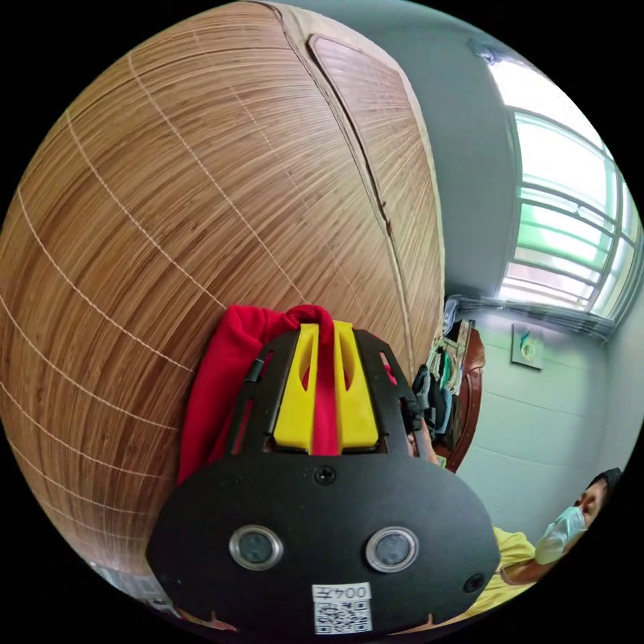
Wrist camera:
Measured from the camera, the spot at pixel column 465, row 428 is 50 in away.
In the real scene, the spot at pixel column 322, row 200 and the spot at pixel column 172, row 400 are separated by 9 in, point to point.
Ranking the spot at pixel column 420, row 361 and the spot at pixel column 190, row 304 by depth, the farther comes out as the spot at pixel column 420, row 361.
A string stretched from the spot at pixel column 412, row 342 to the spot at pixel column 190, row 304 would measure 28 in.
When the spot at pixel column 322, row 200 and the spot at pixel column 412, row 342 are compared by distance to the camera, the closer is the spot at pixel column 322, row 200.
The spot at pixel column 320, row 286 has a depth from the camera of 8 in.
